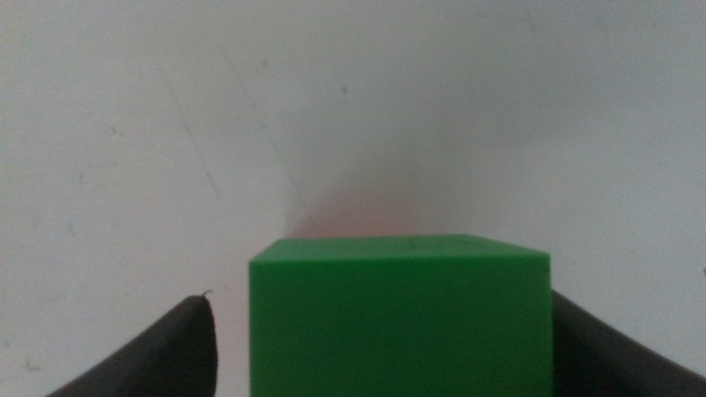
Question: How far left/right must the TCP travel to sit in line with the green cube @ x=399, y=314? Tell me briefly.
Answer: To be in line with the green cube @ x=399, y=314, the fingertips should slide 3 mm right.

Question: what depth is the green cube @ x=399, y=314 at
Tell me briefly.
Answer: The green cube @ x=399, y=314 sits 89 mm from the camera.

